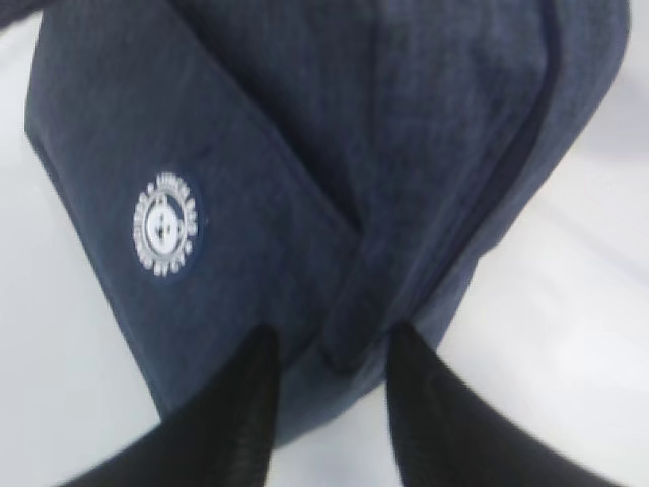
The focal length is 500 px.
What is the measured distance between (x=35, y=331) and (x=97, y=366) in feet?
0.117

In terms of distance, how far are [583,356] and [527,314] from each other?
0.108 feet

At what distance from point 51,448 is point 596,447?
9.55 inches

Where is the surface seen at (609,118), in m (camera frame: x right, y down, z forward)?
(0.210, -0.080, 0.371)

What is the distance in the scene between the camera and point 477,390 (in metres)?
0.242

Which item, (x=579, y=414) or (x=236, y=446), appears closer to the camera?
(x=236, y=446)

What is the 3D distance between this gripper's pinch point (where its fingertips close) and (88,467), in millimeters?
149

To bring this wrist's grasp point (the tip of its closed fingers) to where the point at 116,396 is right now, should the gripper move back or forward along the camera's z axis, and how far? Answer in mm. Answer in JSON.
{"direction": "forward", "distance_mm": 105}

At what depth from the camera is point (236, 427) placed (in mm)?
85

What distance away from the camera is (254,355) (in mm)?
101

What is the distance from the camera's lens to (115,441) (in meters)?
0.215

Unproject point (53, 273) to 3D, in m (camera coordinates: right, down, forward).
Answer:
(-0.137, 0.023, 0.254)

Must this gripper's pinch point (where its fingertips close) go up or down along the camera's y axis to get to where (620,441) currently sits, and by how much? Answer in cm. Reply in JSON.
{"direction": "down", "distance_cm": 6.6}

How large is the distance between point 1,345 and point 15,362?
0.012 m

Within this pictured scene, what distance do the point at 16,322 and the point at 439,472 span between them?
225mm

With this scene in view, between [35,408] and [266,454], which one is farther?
[35,408]

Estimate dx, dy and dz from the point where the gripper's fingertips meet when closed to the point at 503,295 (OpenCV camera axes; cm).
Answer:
(9.5, 0.2, 15.3)

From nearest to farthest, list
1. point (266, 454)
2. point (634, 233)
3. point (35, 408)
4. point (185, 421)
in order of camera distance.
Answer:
point (185, 421) → point (266, 454) → point (35, 408) → point (634, 233)

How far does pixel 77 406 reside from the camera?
221mm

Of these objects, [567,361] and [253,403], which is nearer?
[253,403]

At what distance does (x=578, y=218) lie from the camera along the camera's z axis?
0.311m

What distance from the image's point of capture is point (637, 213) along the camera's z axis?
1.048ft

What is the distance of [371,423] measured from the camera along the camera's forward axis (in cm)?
22.9

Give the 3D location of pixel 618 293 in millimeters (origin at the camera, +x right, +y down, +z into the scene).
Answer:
(165, 38, 283)

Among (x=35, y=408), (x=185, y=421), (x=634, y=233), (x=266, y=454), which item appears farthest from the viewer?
(x=634, y=233)

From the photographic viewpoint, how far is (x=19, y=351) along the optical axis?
0.759ft

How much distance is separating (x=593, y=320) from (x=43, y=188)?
0.311 metres
